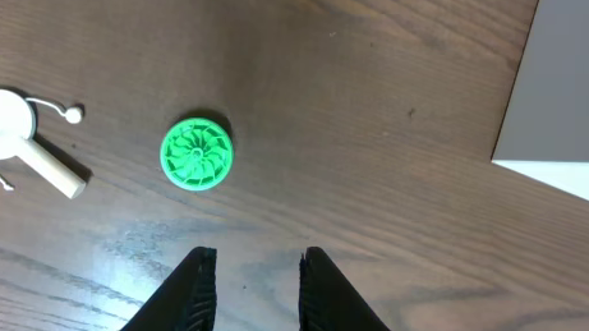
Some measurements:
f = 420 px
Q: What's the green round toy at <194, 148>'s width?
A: 2.0 in.
